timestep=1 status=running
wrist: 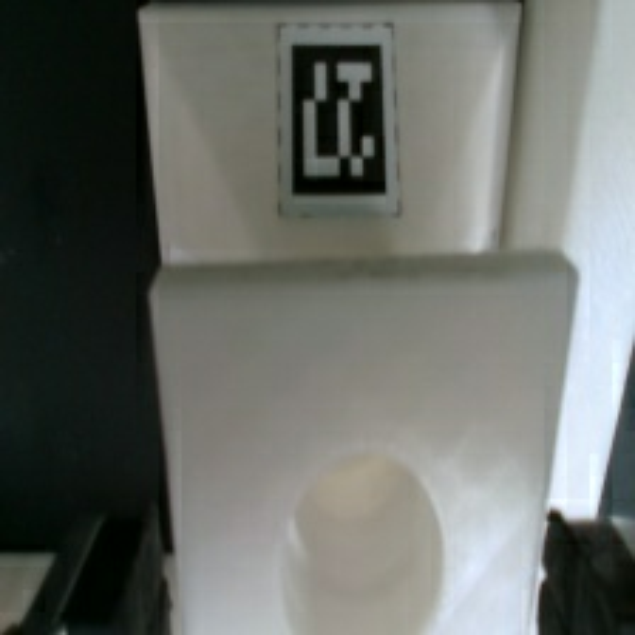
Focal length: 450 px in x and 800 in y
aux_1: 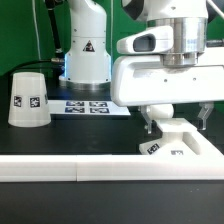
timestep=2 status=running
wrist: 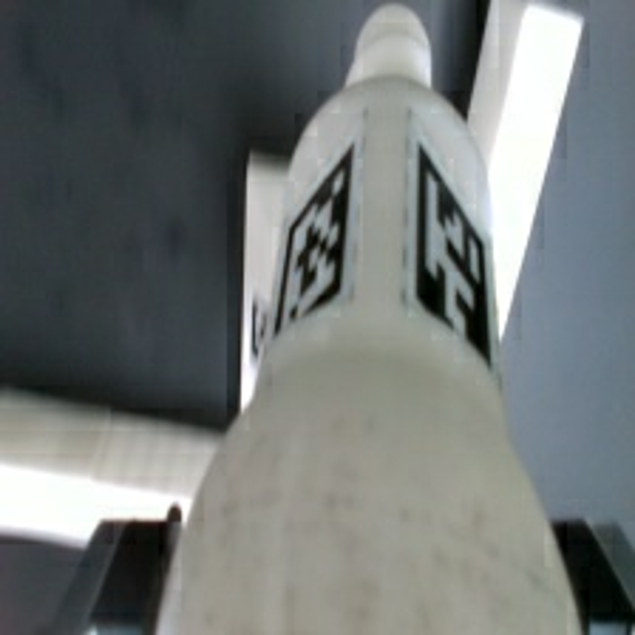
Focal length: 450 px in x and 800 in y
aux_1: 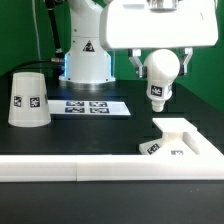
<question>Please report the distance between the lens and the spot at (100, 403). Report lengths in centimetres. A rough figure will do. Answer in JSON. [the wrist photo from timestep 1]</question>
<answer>{"estimate_cm": 13}</answer>
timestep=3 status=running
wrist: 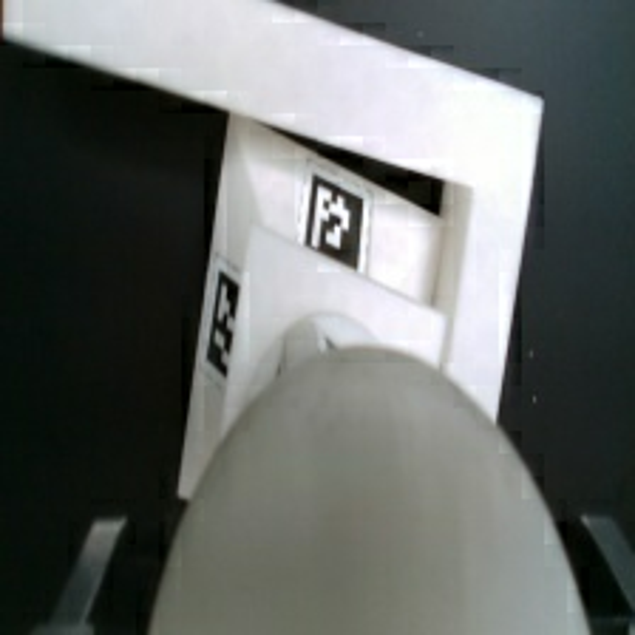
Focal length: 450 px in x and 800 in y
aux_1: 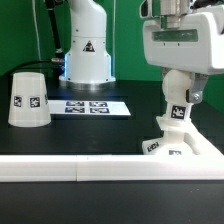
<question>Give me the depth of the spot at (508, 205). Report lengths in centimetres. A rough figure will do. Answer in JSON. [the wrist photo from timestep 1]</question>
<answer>{"estimate_cm": 11}</answer>
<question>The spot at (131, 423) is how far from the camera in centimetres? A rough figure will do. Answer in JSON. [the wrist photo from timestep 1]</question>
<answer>{"estimate_cm": 13}</answer>
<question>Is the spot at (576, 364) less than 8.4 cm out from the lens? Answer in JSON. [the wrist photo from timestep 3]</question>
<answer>{"estimate": false}</answer>
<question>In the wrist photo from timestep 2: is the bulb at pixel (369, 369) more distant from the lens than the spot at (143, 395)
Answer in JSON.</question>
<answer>{"estimate": false}</answer>
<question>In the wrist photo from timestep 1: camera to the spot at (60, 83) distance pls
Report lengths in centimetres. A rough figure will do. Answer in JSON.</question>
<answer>{"estimate_cm": 11}</answer>
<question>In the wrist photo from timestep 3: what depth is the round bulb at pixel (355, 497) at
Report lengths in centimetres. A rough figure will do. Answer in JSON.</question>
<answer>{"estimate_cm": 7}</answer>
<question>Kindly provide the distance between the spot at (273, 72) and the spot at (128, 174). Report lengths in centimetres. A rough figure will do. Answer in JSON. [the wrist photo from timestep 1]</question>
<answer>{"estimate_cm": 5}</answer>
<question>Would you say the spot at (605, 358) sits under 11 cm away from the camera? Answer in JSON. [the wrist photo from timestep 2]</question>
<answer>{"estimate": false}</answer>
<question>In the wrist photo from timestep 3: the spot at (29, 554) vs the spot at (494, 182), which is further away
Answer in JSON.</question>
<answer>{"estimate": "spot at (29, 554)"}</answer>
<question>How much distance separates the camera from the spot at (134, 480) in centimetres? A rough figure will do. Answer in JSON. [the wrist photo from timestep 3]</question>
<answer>{"estimate_cm": 19}</answer>
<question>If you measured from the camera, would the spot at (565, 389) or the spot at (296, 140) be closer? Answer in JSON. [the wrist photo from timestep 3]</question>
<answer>{"estimate": "spot at (296, 140)"}</answer>
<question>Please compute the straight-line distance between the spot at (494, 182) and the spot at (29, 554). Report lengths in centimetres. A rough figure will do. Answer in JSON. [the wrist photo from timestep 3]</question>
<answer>{"estimate_cm": 20}</answer>
